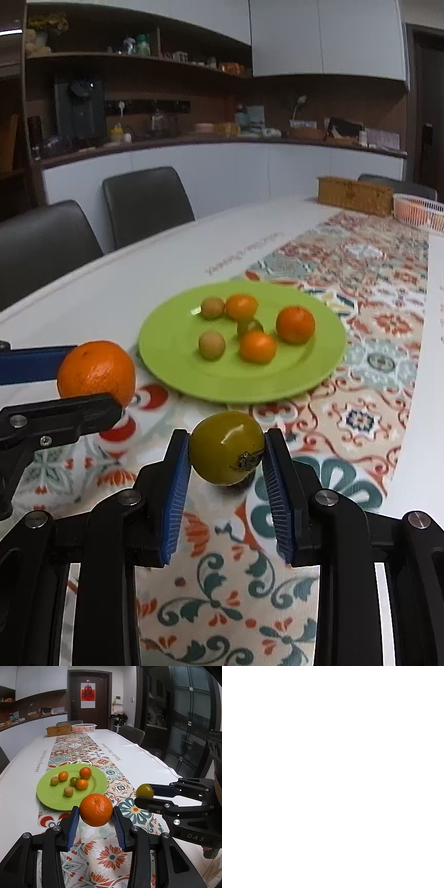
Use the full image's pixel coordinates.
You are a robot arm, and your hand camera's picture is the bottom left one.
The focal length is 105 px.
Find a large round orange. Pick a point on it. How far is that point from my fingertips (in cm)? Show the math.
Where the fingertips would meet: at (95, 809), depth ≈ 13.1 cm
Large round orange: at (96, 809), depth ≈ 10.8 cm
Forward = object depth − fingertip depth = 10.8 − 13.1 = -2.3 cm
Right of the fingertips ≈ 0.0 cm
Down from the fingertips ≈ -0.5 cm
Total distance = √(forward² + right² + down²) = √((-2.3)² + 0.0² + (-0.5)²) = 2.4 cm
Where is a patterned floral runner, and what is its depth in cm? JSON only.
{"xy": [80, 751], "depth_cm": 56.0}
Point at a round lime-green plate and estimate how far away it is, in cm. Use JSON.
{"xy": [49, 792], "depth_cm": 28.8}
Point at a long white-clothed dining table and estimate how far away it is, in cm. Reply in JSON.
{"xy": [140, 756], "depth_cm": 52.9}
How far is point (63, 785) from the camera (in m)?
0.32
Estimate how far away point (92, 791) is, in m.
0.29
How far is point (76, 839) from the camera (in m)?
0.19
